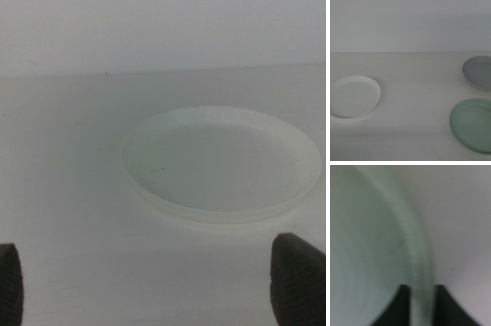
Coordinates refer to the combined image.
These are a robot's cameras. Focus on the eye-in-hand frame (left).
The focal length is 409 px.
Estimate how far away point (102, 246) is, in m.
0.319
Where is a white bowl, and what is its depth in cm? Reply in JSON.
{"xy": [220, 163], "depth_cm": 40.7}
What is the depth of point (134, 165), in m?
0.408
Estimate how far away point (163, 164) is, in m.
0.409
